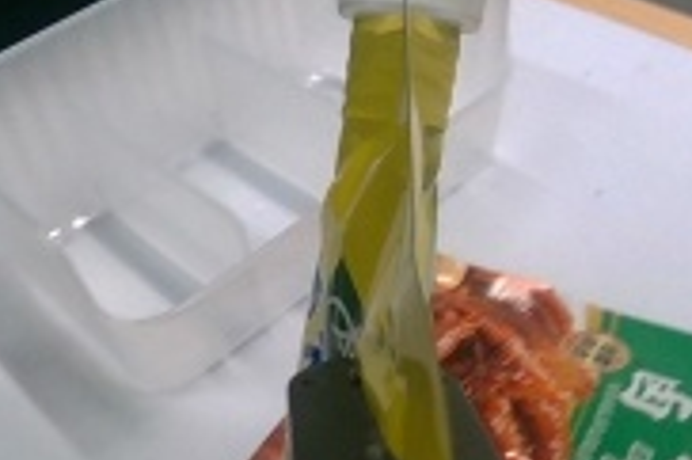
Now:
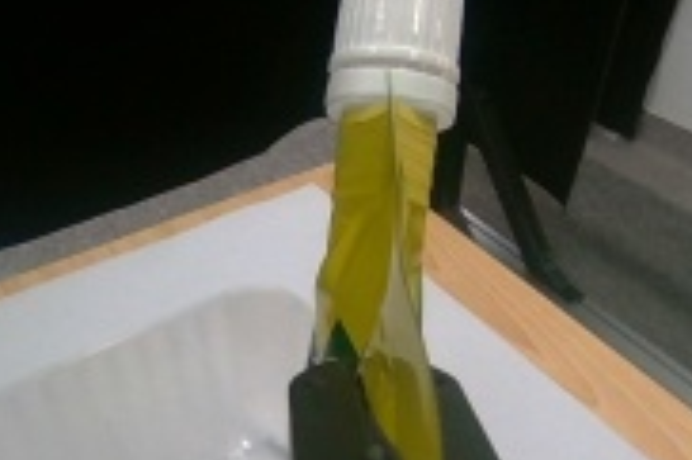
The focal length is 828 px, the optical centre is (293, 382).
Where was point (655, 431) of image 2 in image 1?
[662, 34]
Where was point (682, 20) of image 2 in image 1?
out of view
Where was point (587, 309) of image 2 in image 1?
hidden
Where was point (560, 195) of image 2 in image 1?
hidden
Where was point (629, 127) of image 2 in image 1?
out of view
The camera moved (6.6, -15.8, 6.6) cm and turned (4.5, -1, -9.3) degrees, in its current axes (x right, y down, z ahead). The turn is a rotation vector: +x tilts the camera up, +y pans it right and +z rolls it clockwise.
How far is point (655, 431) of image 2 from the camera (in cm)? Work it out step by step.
Match in image 1: (662, 34)
Lens distortion: small
Without the rotation = (662, 34) rotated by (-4.5, 1, 9.3) degrees = (715, 169)
Shift in y = 169 - 431 = -262 px
Pixels from centre = 169 - 382 = -213 px
Depth = (focal length * move down - pixels from centre * move ahead) / shift = (828 * (-15.8) - (-213) * 6.6) / (-262) = (-13082.4 - (-1405.8)) / (-262) = -11676.6 / (-262) = 44.6 cm
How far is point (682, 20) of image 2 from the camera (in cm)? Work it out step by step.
Match in image 1: out of view, so can't triangulate
Depth by eye ~ 164.7 cm
